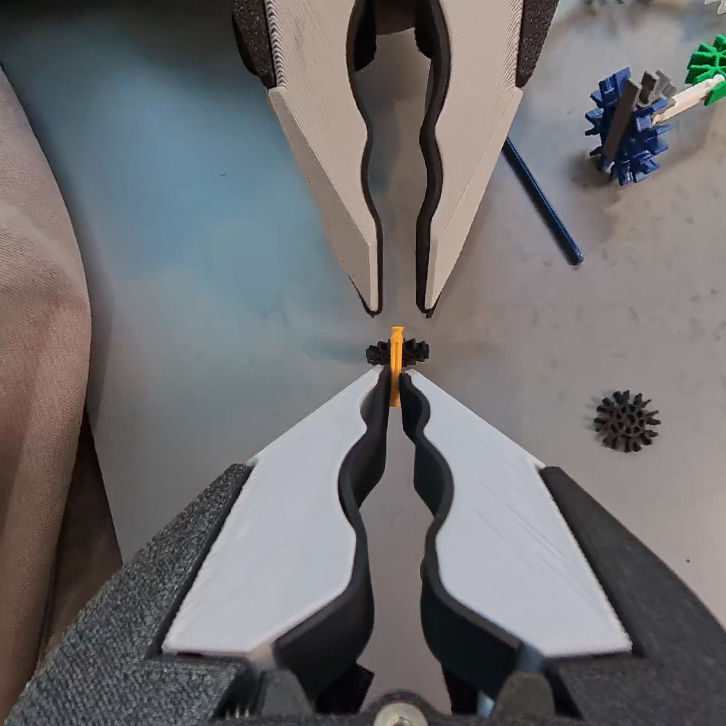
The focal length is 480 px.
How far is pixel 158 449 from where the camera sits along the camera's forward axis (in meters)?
0.186

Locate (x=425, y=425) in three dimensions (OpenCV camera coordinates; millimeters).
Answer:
(15, 15, 106)

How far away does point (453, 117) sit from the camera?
0.137m

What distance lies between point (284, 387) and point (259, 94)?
0.132 meters

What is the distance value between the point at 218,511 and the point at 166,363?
0.412ft

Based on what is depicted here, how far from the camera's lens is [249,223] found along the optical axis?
21.2cm

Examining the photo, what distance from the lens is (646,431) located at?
164mm

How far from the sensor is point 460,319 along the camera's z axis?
19.0 centimetres

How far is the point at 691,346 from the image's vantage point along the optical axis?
0.176m

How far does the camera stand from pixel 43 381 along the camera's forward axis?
0.178m

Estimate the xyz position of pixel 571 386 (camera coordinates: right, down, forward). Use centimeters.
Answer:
(8.0, 1.0, 17.7)

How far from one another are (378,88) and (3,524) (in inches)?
8.84

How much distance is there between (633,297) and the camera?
0.185 metres

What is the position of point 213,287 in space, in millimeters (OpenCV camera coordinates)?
(-59, -28, 205)

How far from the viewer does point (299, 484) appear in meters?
0.090
